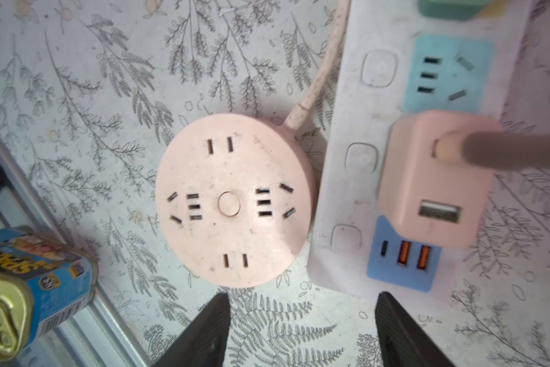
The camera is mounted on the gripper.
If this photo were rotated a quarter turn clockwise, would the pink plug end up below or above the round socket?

below

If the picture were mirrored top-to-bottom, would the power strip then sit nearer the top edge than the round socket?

no

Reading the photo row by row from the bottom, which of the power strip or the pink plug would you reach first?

the pink plug

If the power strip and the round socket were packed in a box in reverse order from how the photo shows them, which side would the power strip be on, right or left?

left

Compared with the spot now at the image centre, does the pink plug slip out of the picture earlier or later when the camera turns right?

later

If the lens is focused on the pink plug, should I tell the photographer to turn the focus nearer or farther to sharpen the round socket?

farther

